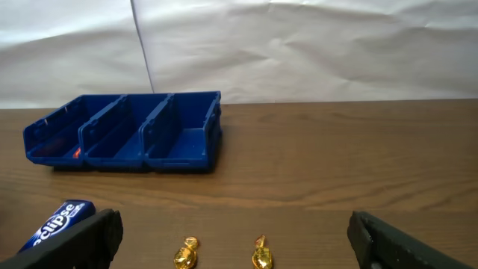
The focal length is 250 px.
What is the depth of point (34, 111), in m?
0.656
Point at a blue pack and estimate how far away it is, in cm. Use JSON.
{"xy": [75, 210], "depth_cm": 30.0}
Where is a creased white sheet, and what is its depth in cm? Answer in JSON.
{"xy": [72, 56], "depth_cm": 59.0}
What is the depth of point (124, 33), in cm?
54.4
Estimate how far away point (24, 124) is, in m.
0.588
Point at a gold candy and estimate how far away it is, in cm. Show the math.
Pixel: (184, 256)
Edges: (177, 252), (196, 253)
Size in the image = √((196 - 177)² + (253 - 252)²) = 19 px
Real size ≈ 2.1 cm
Depth = focal length × real size / size in the image = 250 × 2.1 / 19 = 27.6 cm
